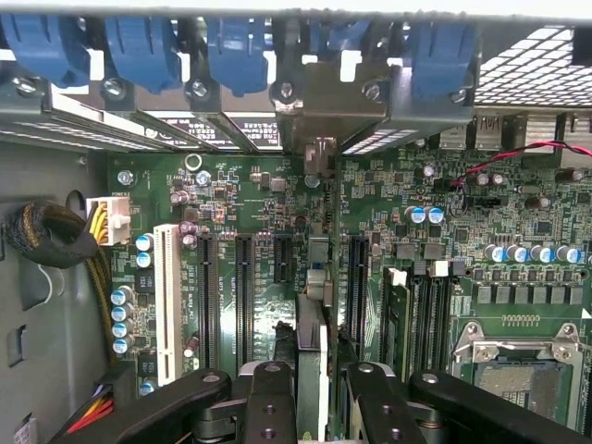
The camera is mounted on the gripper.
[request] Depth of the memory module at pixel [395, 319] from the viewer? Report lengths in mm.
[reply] Roughly 188 millimeters.
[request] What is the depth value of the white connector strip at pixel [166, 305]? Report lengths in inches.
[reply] Roughly 7.6 inches.
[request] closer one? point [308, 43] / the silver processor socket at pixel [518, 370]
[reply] Point [308, 43].
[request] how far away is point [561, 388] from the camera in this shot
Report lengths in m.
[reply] Roughly 0.210 meters.
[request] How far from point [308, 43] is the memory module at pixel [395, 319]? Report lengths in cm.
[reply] Roughly 14.8 centimeters.
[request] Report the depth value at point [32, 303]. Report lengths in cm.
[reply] Roughly 15.2 centimeters.
